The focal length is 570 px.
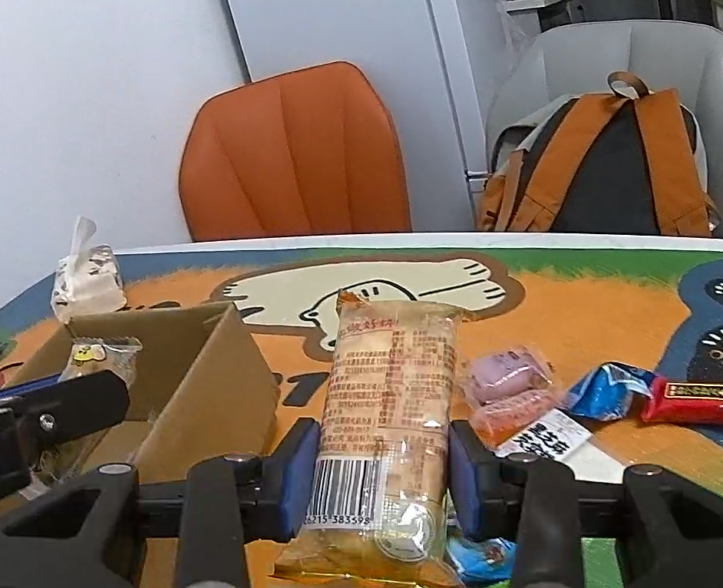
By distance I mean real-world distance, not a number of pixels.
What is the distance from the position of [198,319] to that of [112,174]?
805 mm

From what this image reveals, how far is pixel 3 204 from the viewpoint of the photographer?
833 millimetres

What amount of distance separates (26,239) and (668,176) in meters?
1.015

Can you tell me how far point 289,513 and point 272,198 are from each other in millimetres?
1158

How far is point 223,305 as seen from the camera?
1.169 feet

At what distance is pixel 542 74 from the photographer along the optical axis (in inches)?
35.66

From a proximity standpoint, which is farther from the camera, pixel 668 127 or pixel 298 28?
pixel 298 28

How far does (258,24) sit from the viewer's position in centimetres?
120.3

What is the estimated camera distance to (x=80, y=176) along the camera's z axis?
0.965 m

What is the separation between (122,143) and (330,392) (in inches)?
41.72

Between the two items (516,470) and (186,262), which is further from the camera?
(186,262)

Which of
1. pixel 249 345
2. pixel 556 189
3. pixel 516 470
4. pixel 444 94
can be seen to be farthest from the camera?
pixel 444 94

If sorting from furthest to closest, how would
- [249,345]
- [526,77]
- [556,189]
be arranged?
[526,77], [556,189], [249,345]

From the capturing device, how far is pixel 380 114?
3.583 ft

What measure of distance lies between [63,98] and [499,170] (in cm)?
79.6

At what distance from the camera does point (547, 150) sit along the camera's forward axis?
0.807 m

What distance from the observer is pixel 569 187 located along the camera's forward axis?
0.759 m

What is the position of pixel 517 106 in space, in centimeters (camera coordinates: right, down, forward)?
(26.7, -32.3, 92.5)

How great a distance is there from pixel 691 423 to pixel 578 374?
0.292ft

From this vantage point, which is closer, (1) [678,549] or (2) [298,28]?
(1) [678,549]

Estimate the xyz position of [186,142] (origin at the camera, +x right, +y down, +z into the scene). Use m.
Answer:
(-0.381, -0.329, 1.181)

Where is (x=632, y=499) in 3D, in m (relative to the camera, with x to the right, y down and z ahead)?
(0.043, 0.033, 0.080)

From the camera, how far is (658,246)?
47.7 cm
